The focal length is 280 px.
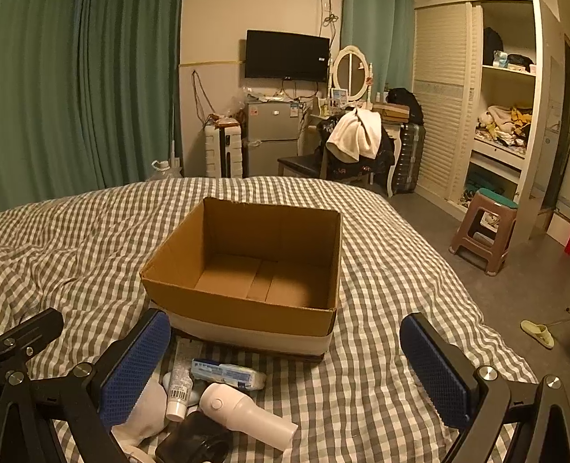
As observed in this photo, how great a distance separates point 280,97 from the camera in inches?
80.11

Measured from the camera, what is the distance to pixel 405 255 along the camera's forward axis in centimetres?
49.0

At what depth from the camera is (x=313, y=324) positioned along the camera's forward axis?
0.867 feet

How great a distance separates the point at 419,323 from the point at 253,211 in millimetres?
344

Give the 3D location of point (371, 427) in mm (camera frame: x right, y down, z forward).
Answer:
(93, 212, 233)

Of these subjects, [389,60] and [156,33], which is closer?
[156,33]

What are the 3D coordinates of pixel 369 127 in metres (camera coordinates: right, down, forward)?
(0.426, -0.527, 1.292)

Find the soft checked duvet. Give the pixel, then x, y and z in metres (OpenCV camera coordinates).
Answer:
(376, 245), at (0.179, 0.028, 0.522)

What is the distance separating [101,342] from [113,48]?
249.3 cm

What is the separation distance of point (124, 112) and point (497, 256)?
9.930 ft

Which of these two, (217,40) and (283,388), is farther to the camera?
(217,40)

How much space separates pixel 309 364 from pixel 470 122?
8.138 ft

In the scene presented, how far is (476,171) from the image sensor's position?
2.027m

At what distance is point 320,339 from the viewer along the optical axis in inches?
11.00

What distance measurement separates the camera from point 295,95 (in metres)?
2.245

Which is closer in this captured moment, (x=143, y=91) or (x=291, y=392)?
(x=291, y=392)

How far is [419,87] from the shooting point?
2.305 meters

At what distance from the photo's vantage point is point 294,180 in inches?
30.48
